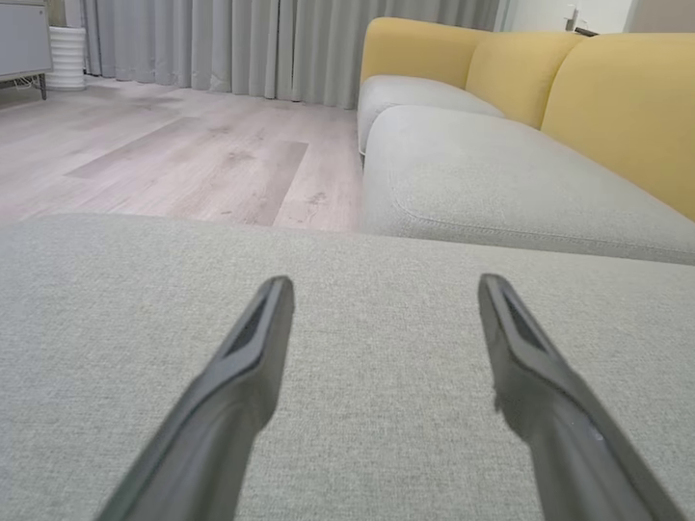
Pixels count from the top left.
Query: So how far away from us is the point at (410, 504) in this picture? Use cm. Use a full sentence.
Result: The camera sees the point at (410, 504) at a depth of 19.7 cm.
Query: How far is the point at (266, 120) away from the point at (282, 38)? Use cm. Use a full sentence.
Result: The Euclidean distance from the point at (266, 120) to the point at (282, 38) measures 104.0 cm.
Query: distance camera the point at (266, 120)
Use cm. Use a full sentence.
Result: The point at (266, 120) appears at a camera distance of 278.1 cm.
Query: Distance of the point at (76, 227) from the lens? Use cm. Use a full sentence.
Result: The point at (76, 227) appears at a camera distance of 43.5 cm.
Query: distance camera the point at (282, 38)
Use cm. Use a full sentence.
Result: The range from the camera to the point at (282, 38) is 343.4 cm.
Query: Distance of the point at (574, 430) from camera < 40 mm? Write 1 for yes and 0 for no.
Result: 0
